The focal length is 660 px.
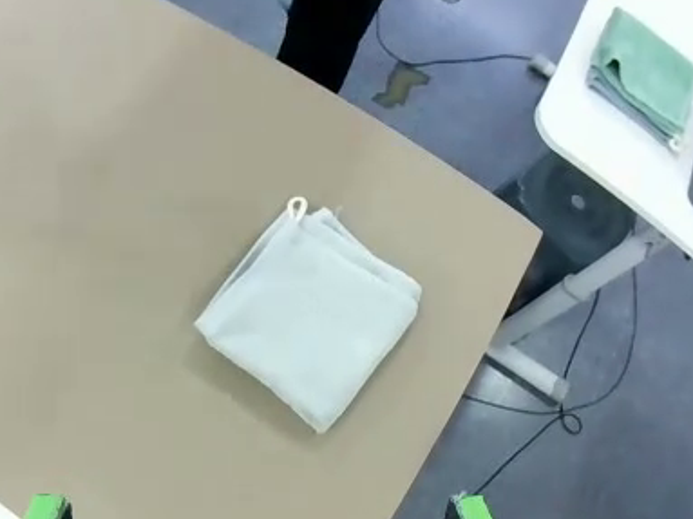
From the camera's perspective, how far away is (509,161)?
1931mm

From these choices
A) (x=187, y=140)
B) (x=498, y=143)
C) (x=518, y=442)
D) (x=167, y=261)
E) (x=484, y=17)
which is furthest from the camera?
(x=484, y=17)

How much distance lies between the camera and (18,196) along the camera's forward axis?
660 mm

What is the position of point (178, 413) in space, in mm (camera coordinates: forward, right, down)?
(617, -164, 150)

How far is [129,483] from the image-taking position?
0.580 metres

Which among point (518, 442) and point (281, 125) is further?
point (518, 442)

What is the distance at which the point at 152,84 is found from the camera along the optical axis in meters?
0.749

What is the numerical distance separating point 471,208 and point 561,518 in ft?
3.770

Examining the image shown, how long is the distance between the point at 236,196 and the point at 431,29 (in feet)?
5.149

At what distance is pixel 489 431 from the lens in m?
1.610

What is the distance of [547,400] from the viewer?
1.679 meters

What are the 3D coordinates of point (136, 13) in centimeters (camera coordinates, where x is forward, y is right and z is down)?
(78.6, -26.3, -32.6)

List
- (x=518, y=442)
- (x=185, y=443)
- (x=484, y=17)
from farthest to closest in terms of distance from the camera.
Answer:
(x=484, y=17)
(x=518, y=442)
(x=185, y=443)

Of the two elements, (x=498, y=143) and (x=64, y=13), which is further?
(x=498, y=143)

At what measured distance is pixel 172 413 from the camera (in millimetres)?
615

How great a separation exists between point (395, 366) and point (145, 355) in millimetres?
259

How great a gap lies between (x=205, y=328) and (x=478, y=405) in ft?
3.815

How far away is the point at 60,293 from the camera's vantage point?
0.632m

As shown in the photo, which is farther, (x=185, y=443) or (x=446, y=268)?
(x=446, y=268)

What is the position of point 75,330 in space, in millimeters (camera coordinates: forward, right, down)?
(622, -273, 69)

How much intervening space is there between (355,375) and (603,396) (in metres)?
1.320

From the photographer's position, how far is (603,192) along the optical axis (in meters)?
1.428

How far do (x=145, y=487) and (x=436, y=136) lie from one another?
151.8 cm
